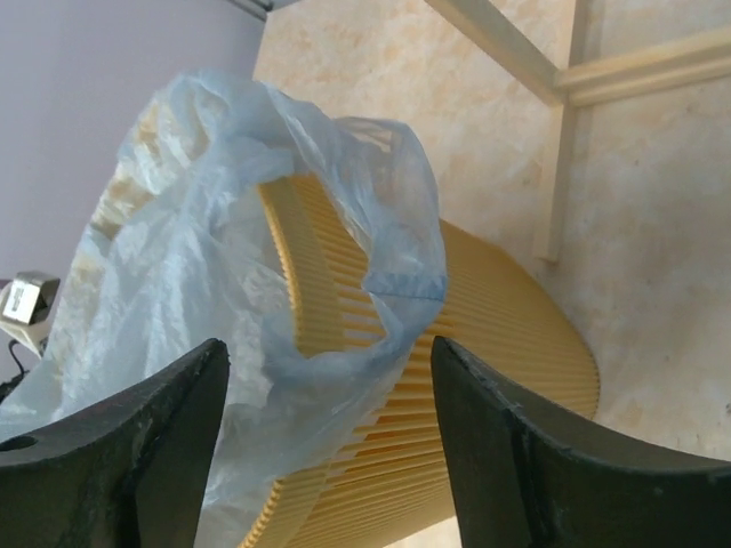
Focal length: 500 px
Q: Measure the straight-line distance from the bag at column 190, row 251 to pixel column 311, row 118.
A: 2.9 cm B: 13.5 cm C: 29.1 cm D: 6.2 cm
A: D
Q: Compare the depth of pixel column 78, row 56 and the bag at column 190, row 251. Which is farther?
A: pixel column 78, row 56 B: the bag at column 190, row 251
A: A
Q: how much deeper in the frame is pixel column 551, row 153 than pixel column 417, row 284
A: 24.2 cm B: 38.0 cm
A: A
